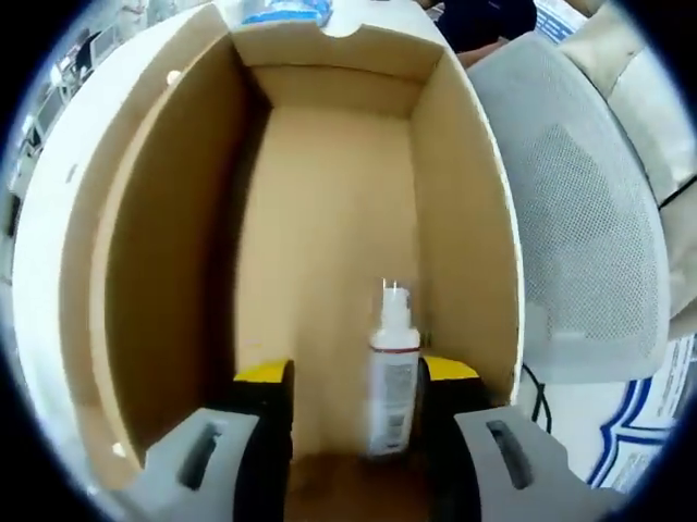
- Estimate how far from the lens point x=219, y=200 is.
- 13.1 centimetres
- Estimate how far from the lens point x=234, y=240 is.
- 13.8 centimetres
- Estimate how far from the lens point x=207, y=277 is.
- 12.1 centimetres
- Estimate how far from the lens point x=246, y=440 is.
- 4.4 centimetres
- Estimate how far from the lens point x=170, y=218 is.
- 8.4 centimetres
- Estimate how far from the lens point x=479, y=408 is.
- 6.2 centimetres
